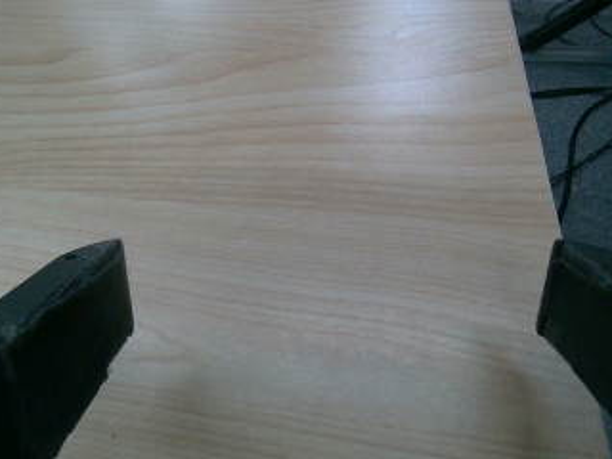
**Question:** What is the distance between the camera and pixel <0, 98>?
A) 7.0 inches
B) 11.2 inches
**Answer:** A

**Question:** How much distance separates the camera from pixel <578, 182>?
A) 87.8 inches
B) 43.8 inches
C) 176.0 inches
D) 352.9 inches
**Answer:** B

**Question:** Seen from the camera, which is farther off, pixel <142, 69> or pixel <182, 222>?
A) pixel <182, 222>
B) pixel <142, 69>
**Answer:** B

**Question:** How far is pixel <293, 282> from where the picture was taken?
A) 4.7 inches
B) 9.2 inches
**Answer:** A

**Question:** What is the distance between pixel <578, 182> and pixel <293, 282>, measured point to point?
A) 159.1 inches
B) 287.5 inches
C) 48.8 inches
D) 88.1 inches
**Answer:** C

**Question:** Q: distance between pixel <0, 98> and pixel <182, 222>?
A) 4.6 inches
B) 23.6 inches
C) 8.0 inches
D) 13.7 inches
**Answer:** A

